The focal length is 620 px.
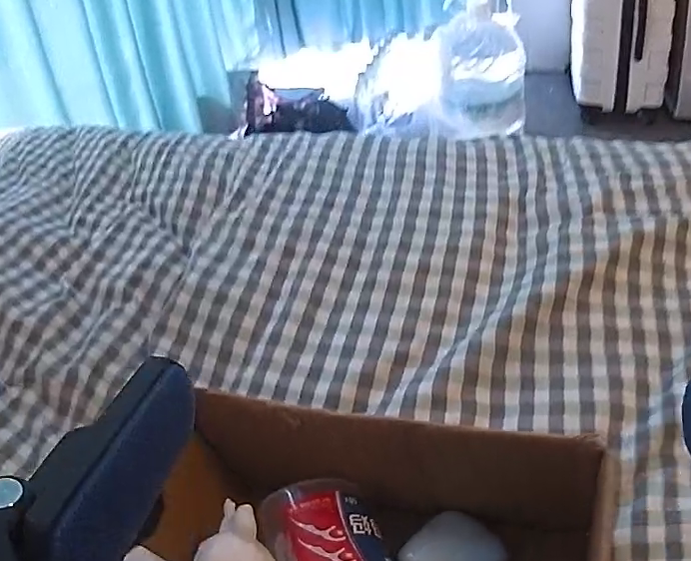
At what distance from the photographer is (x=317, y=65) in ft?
7.22

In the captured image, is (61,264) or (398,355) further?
(61,264)

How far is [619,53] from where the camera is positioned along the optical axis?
1.58 metres

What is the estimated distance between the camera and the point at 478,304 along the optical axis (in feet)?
1.43

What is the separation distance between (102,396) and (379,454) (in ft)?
0.77

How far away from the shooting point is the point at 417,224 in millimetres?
493

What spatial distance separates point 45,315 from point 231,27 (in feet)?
5.75

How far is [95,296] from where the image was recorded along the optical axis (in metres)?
0.49

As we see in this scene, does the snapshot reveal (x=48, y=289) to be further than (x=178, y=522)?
Yes

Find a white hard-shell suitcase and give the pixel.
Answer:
(621, 20)

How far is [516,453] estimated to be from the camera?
249mm

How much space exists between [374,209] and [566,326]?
196 mm

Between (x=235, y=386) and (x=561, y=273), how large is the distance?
0.24 metres

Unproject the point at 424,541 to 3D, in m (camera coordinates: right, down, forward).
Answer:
(0.037, 0.138, 0.302)

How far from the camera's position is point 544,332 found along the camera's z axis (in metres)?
0.39

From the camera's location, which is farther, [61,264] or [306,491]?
[61,264]

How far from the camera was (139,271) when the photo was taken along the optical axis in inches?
20.26

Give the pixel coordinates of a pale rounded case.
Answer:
(451, 554)

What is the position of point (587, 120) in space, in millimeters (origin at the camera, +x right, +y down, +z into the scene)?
(758, -497, 1788)
